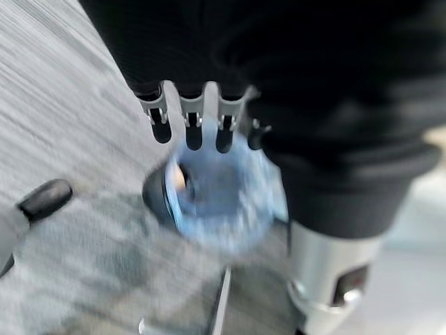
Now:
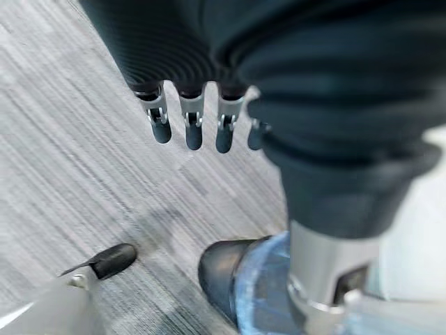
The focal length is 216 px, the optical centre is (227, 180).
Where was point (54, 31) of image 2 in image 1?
out of view
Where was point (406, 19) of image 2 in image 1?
on the gripper
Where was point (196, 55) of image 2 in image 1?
on the gripper
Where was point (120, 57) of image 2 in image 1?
on the gripper
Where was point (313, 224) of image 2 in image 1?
on the gripper
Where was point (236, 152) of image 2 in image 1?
hidden
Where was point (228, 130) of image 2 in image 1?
on the gripper
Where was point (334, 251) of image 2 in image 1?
on the gripper
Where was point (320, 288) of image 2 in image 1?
on the gripper
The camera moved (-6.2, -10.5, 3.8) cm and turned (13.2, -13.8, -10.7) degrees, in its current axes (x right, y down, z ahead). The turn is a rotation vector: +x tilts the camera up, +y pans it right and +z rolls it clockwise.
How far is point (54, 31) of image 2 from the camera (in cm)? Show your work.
Match in image 1: out of view, so can't triangulate
Depth by eye ≈ 56.7 cm
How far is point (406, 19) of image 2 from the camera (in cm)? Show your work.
Match in image 1: it moves with the camera, so can't triangulate
Depth by eye ≈ 3.5 cm
